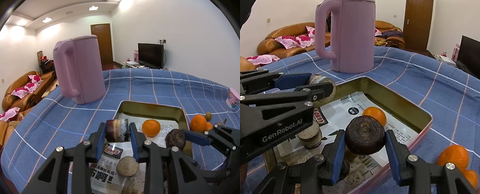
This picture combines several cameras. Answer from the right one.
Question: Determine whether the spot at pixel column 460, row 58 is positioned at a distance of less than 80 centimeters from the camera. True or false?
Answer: false

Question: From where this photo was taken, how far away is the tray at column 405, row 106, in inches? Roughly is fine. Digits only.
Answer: 8

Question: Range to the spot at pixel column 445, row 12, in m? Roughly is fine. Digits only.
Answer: 2.17

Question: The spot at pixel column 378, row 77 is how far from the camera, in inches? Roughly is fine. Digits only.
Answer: 13

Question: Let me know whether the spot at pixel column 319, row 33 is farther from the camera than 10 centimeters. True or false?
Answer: true

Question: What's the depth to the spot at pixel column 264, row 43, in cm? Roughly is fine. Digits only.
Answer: 170

